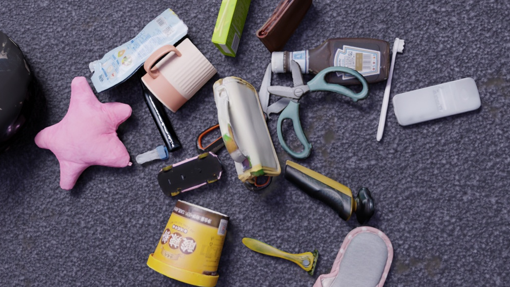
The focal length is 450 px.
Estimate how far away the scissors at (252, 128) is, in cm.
79.5
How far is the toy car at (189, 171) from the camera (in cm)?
79.3
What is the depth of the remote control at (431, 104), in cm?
75.5
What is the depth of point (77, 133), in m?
0.774
